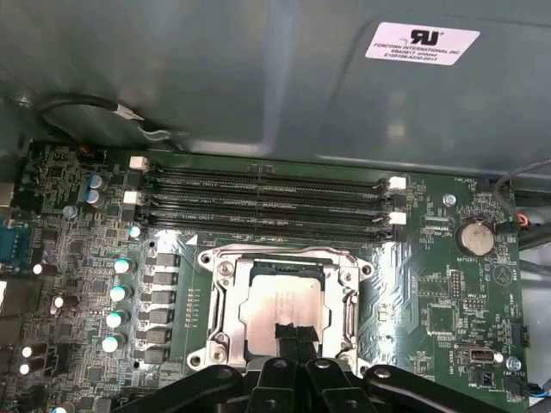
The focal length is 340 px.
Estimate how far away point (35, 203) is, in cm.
19.6
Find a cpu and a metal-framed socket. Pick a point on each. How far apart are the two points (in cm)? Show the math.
Cpu: at (280, 297), depth ≈ 18.9 cm
Metal-framed socket: at (219, 297), depth ≈ 19.1 cm
Gap across the image ≈ 3.4 cm
Depth gap = 19.1 - 18.9 = 0.2 cm
Total distance = sqrt(gap across the image^2 + depth gap^2) = sqrt(3.4^2 + 0.2^2) = 3.4 cm
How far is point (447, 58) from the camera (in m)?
0.112
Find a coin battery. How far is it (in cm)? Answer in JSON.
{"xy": [476, 237], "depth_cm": 20.4}
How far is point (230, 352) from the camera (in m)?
0.184
